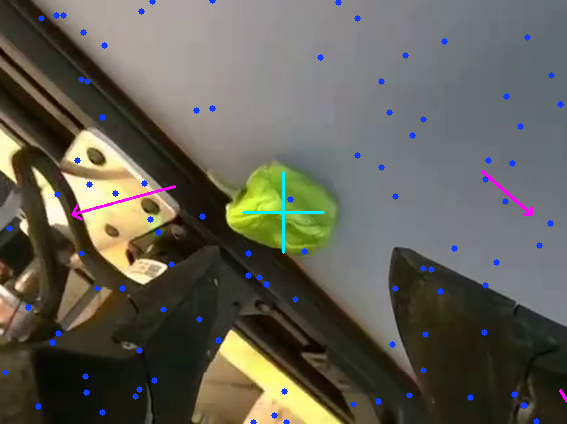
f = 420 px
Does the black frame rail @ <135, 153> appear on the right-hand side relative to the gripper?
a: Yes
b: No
b

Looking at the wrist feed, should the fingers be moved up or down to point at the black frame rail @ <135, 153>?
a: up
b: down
a

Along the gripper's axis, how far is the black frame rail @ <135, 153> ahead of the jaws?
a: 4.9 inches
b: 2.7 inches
b

